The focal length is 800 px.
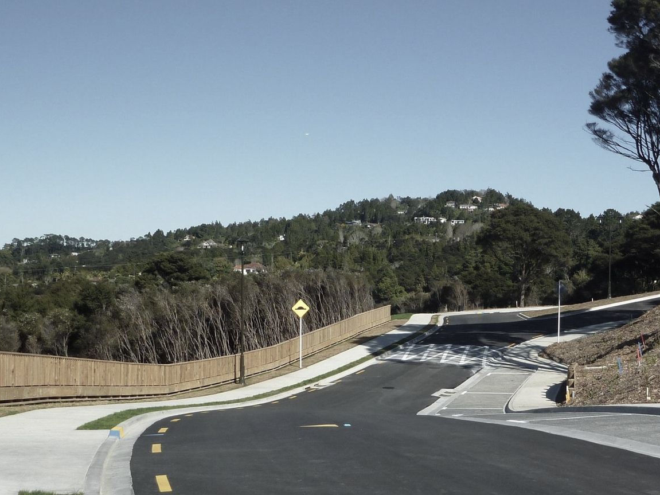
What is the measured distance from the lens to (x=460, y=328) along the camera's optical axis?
51832 millimetres

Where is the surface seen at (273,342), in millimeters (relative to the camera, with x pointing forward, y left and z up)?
(51847, 3601, -6123)

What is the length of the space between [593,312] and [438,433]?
44860 mm

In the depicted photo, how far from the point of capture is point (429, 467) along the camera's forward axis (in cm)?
886

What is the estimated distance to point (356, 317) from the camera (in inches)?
1999

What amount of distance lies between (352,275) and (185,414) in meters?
41.5

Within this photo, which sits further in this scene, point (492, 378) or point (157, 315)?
point (157, 315)

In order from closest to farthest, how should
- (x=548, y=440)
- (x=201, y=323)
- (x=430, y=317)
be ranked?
(x=548, y=440) → (x=201, y=323) → (x=430, y=317)

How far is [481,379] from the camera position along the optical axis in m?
31.3

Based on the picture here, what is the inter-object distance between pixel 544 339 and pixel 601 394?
22015 millimetres

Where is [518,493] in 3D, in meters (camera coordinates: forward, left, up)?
(7.30, -1.75, -2.29)

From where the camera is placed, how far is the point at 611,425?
12.8 m

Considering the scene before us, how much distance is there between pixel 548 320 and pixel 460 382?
2347 centimetres

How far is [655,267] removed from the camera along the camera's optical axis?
2978 inches

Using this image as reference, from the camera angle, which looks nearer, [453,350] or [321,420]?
[321,420]

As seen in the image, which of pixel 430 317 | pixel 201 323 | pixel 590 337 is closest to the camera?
pixel 590 337

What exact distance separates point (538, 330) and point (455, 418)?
30.4 meters

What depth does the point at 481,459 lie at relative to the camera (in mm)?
9316

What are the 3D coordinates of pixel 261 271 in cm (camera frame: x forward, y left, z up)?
(6929, 589, -208)

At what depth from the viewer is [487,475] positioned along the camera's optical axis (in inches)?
326

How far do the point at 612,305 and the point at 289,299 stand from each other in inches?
958

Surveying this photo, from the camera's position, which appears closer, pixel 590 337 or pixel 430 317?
pixel 590 337

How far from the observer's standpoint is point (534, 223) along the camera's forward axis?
77.9 metres
